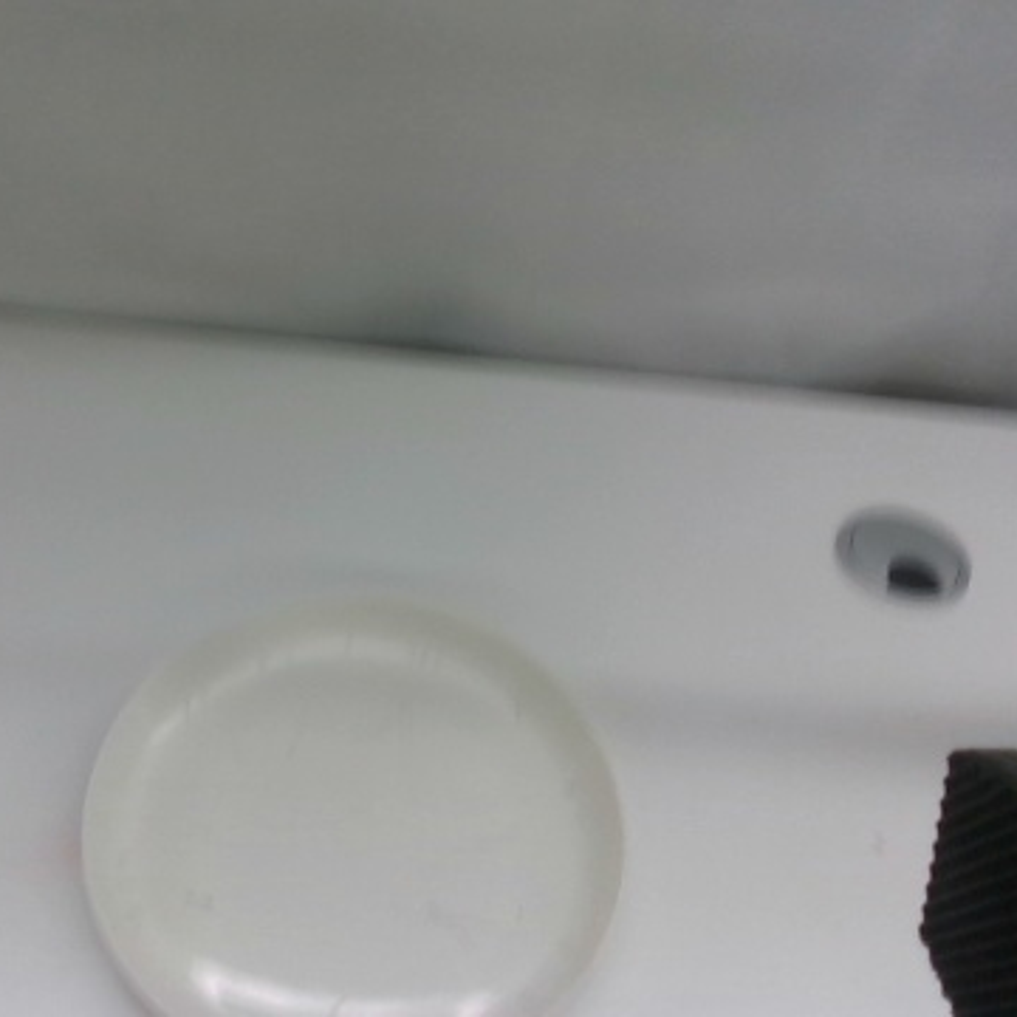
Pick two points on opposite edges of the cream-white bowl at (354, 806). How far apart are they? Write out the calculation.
True size ≈ 18.5 cm
Edges: (83, 809), (620, 809)
Size in pixels = 620 - 83 = 537 px
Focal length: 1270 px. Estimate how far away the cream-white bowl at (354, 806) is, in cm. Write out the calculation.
Depth = focal length × true size / size in pixels = 1270 × 18.5 / 537 = 43.8 cm
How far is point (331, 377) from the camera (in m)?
0.616
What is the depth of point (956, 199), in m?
0.587
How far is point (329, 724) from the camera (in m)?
0.473
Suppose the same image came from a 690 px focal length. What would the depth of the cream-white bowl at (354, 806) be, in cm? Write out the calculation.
Depth = focal length × true size / size in pixels = 690 × 18.5 / 537 = 23.8 cm
